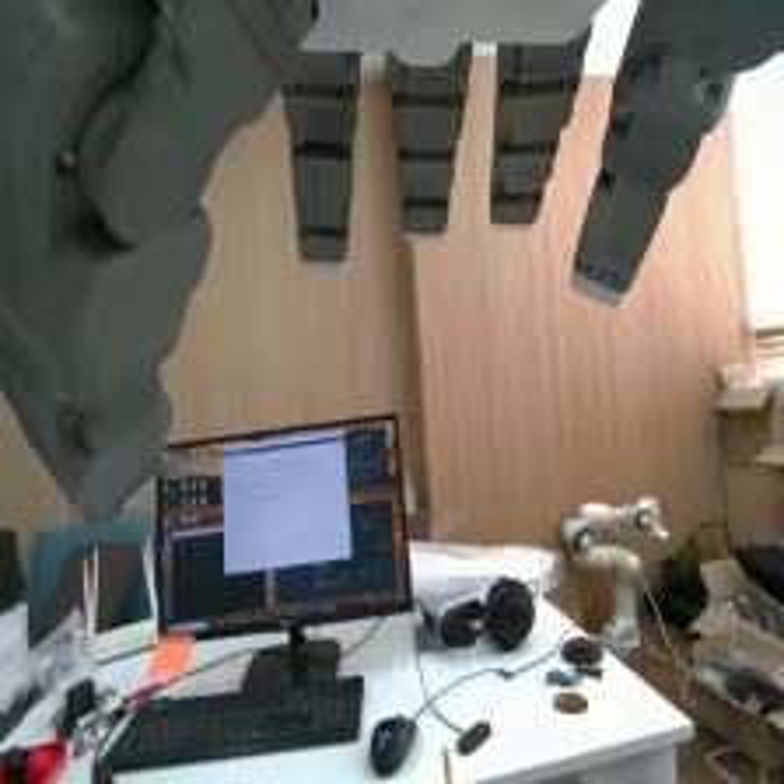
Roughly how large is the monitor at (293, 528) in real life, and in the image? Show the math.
Real size ≈ 52.3 cm
Opposite edges: (160, 538), (405, 520)
Size in the image = √((405 − 160)² + (538 − 520)²) = 246 px
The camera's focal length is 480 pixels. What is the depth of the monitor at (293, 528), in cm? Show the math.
Depth = focal length × real size / size in the image = 480 × 52.3 / 246 = 102.0 cm
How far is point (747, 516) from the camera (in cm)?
272.4
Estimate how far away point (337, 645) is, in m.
1.06
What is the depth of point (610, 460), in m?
2.72
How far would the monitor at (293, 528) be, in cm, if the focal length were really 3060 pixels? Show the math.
Depth = focal length × real size / size in the image = 3060 × 52.3 / 246 = 650.6 cm
